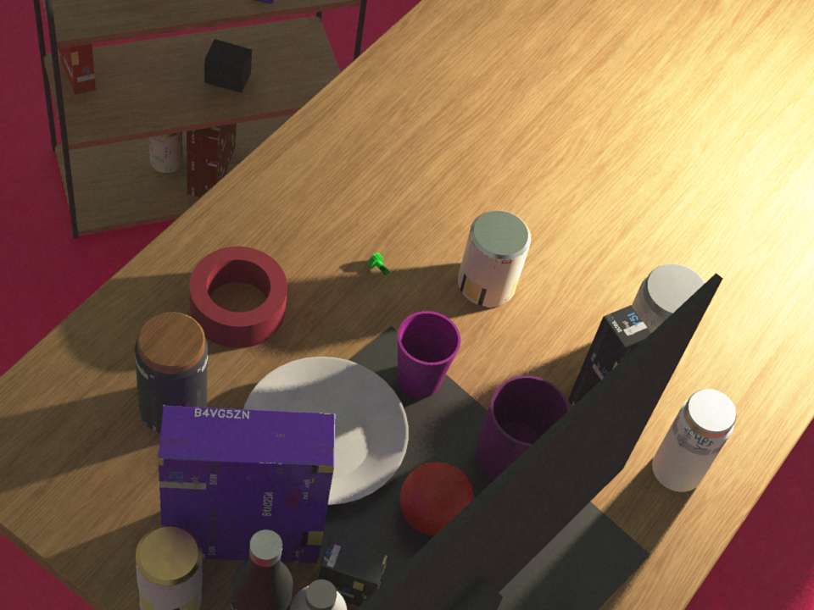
Operator: How much extra depth does pixel 529,119 have over the can near 169,569?
(A) 0.55 meters
(B) 0.84 meters
Robot: (A) 0.55 meters
Operator: How much extra depth does pixel 160,2 have over the bottle near 262,576?
(A) 2.15 meters
(B) 1.14 meters
Robot: (B) 1.14 meters
Operator: How much extra depth does the jar near 694,440 have over pixel 689,310?
(A) 3.26 meters
(B) 1.58 meters
(C) 0.77 meters
(D) 0.37 meters
Robot: (D) 0.37 meters
